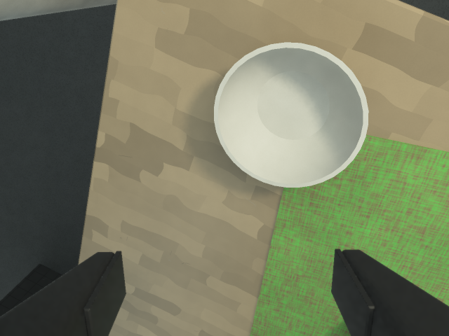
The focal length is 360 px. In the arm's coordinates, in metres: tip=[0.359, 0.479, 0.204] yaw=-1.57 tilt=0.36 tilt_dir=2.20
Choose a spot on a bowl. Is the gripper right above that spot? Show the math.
Bowl: at (291, 115)
Spot straight below the gripper: (292, 107)
Gap right in the picture ≈ -0.001 m
Gap up in the picture ≈ -0.006 m
Picture right, in the arm's axes = (cos(yaw), sin(yaw)) = (cos(-1.57), sin(-1.57)) = (0.001, -1.000)
Picture up, in the arm's axes = (-sin(yaw), cos(yaw)) = (1.000, 0.001)
Move = gap right × picture right + gap up × picture up = -0.001 × (0.001, -1.000) + (-0.006) × (1.000, 0.001) = (-0.006, 0.001) m
New position = tip + move = (0.359, 0.479) + (-0.006, 0.001) = (0.353, 0.480) m
Distance to move = √((-0.006)² + 0.001²) = 0.006 m
Lined up (within 0.02 m)? 0.006 < 0.02, so yes
